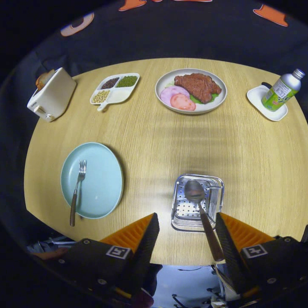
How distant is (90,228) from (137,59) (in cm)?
71.9

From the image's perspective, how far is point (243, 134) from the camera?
290 mm

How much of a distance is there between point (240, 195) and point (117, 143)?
322 millimetres

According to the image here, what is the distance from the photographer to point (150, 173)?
306 mm

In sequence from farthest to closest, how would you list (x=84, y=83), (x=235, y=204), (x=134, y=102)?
(x=84, y=83), (x=134, y=102), (x=235, y=204)

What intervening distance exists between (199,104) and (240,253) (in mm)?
361

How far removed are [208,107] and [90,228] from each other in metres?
0.471

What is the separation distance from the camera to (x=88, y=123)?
0.394 metres

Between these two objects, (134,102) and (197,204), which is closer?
(197,204)

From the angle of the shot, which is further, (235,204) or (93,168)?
(93,168)

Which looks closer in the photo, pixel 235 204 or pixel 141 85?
pixel 235 204

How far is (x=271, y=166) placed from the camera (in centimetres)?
25.0

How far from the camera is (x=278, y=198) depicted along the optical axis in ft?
0.726

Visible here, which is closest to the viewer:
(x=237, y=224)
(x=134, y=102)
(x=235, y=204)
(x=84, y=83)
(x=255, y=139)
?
(x=237, y=224)

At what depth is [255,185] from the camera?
0.248 metres

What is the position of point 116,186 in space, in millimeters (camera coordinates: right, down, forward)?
(-89, 80, 305)

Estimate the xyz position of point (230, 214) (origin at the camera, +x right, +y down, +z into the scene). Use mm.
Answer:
(158, 151, 243)

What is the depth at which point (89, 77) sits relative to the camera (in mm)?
498

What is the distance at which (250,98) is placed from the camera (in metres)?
0.302

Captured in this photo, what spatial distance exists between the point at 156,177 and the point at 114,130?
0.597 feet

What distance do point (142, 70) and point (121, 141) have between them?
0.336 meters

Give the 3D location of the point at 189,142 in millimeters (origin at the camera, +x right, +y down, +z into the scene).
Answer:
(79, -31, 311)

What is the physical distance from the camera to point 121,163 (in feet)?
1.072
